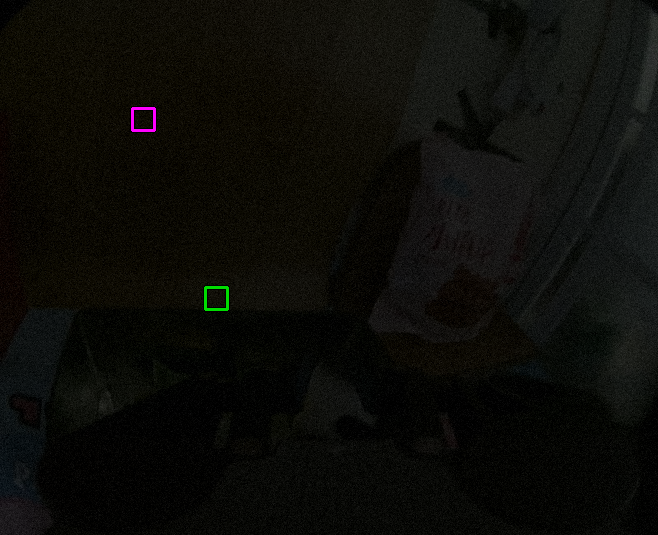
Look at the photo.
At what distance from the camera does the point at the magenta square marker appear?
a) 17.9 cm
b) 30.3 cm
a
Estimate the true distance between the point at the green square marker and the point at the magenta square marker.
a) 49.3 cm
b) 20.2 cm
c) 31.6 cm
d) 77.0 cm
b
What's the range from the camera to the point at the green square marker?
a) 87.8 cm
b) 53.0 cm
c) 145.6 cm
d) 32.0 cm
d
